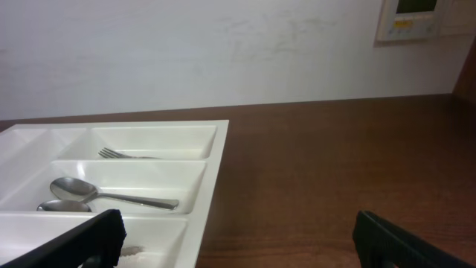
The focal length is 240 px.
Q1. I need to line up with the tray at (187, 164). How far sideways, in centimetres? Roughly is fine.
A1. 7 centimetres to the left, more or less.

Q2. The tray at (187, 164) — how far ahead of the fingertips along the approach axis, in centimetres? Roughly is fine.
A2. Close to 22 centimetres.

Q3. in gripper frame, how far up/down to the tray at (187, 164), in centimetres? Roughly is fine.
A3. You'd move 11 centimetres down.

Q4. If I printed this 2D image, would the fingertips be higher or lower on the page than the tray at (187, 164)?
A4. In the 2D image, the fingertips appear lower than the tray at (187, 164).

